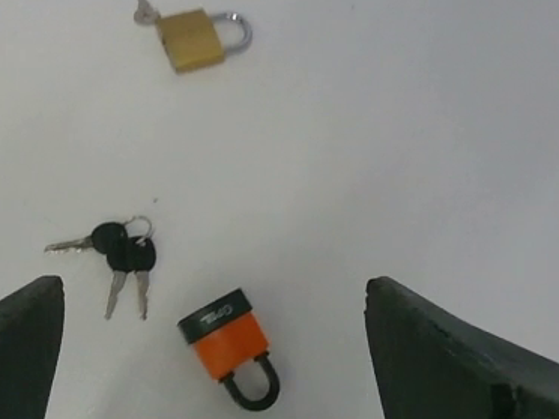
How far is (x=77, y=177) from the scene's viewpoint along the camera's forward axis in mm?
399

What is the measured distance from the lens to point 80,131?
1.355ft

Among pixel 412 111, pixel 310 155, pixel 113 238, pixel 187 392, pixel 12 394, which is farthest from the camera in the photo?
pixel 412 111

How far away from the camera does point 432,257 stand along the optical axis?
43.3cm

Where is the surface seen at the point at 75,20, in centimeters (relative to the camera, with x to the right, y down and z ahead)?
(-16.0, -14.9, 45.0)

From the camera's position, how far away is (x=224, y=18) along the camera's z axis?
0.480 metres

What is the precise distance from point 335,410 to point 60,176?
24.1cm

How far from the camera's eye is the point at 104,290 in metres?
0.372

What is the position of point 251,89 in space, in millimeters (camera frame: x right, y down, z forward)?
(-22, -93, 458)

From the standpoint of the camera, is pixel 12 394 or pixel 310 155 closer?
pixel 12 394

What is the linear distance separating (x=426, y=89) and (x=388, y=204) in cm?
11.4

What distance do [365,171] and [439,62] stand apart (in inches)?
5.16

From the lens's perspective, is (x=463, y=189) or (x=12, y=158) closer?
(x=12, y=158)

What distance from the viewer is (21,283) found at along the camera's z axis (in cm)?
36.2

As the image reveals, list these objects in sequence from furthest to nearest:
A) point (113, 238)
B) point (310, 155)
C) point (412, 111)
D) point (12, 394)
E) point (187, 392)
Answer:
point (412, 111) → point (310, 155) → point (113, 238) → point (187, 392) → point (12, 394)

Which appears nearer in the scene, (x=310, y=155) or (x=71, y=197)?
(x=71, y=197)

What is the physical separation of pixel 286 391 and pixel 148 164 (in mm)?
182

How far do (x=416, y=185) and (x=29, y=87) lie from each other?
0.976 feet

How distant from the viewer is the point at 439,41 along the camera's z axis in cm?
51.8

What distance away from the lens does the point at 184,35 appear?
0.447 m

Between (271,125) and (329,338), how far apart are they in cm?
16.4

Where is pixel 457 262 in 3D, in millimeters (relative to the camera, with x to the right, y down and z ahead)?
(127, 38, 436)

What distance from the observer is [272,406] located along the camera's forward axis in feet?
1.204
